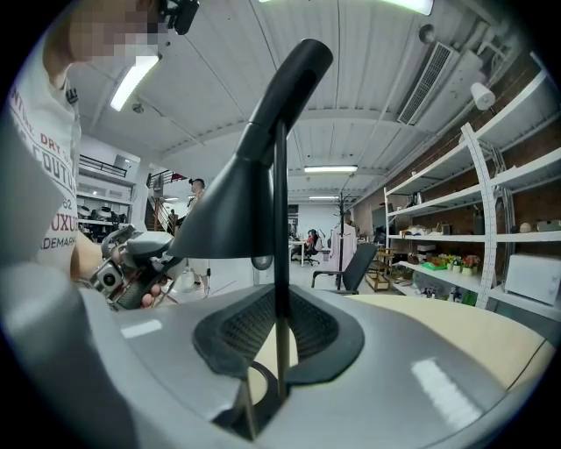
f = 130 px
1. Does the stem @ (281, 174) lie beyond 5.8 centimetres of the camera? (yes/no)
yes
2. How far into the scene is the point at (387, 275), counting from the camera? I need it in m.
Maybe 2.237 metres.
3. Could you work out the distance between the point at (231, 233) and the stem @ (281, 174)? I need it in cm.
roughly 7.0 centimetres
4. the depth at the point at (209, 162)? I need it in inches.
It's 127.9 inches away.
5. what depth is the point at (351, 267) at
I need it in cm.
108.6 centimetres from the camera.
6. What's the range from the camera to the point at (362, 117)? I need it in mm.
1460 millimetres, roughly.
